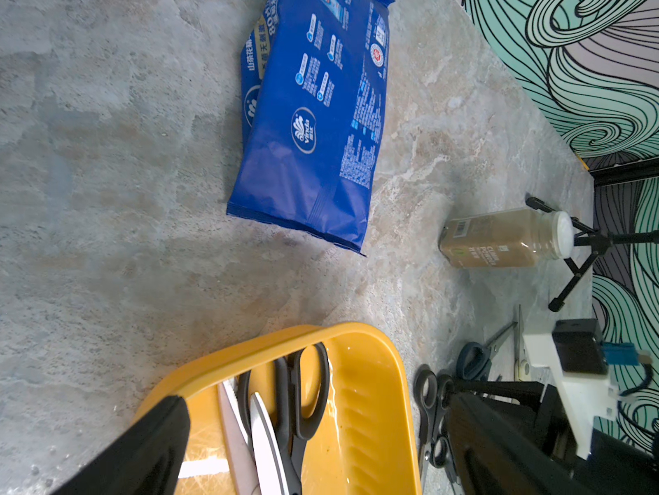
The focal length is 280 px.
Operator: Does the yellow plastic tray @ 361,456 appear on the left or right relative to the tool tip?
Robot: right
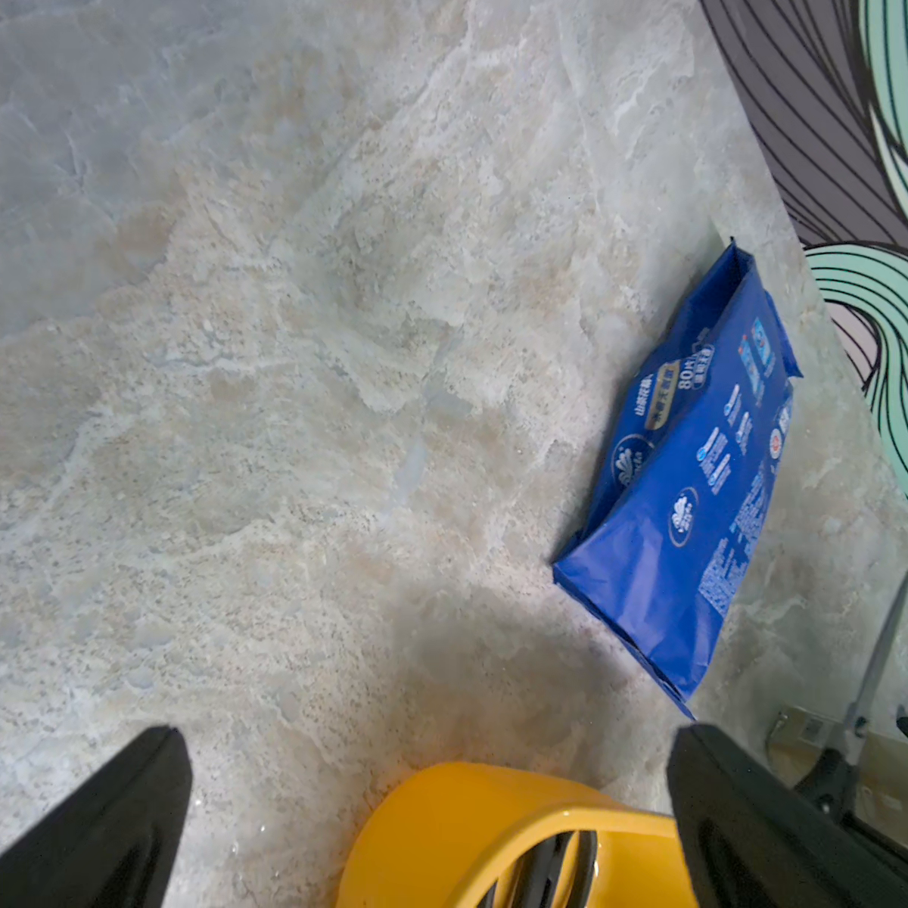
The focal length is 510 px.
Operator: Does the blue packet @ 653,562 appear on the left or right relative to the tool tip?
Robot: right
